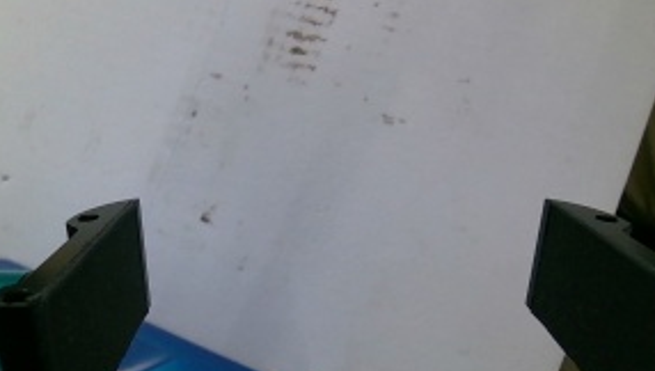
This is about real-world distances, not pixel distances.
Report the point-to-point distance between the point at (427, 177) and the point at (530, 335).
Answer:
roughly 122mm
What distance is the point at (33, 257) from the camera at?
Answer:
roughly 336mm
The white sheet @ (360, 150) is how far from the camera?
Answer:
roughly 342mm
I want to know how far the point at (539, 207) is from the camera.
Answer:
roughly 335mm
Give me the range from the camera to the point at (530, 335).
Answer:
roughly 323mm
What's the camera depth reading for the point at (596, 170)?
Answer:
roughly 338mm
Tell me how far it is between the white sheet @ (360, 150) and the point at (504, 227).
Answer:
roughly 108mm
